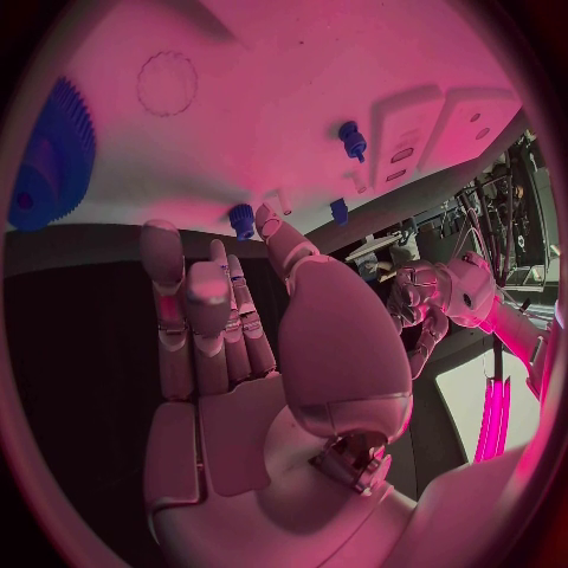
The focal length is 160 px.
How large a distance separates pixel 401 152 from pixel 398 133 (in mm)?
29

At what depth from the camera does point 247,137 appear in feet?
0.23

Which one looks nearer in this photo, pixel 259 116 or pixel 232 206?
pixel 259 116

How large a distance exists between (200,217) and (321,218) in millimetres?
167

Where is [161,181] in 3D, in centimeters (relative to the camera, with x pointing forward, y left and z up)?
(6.9, 6.7, 4.7)

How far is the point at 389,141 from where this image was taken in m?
0.08

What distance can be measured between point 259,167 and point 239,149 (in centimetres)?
2.1

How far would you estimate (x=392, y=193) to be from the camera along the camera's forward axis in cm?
20.4

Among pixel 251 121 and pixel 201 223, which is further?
pixel 201 223

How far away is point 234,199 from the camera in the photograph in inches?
4.57

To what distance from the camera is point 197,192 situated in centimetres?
9.2

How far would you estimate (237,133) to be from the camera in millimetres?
65

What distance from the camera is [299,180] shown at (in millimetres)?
122

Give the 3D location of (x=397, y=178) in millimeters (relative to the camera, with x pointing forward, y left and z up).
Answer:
(139, -135, 98)

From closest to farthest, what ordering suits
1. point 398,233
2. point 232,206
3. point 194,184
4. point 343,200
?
point 194,184 → point 232,206 → point 343,200 → point 398,233

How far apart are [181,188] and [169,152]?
2.7cm

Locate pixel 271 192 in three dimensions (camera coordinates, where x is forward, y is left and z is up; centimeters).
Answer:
(12.6, 0.7, 6.2)

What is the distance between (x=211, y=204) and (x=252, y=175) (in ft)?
0.12

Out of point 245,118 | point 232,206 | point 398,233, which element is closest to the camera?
point 245,118

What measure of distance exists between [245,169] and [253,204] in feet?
0.14

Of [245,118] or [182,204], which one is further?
[182,204]

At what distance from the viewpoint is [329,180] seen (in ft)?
0.44

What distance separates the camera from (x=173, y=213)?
9.9cm
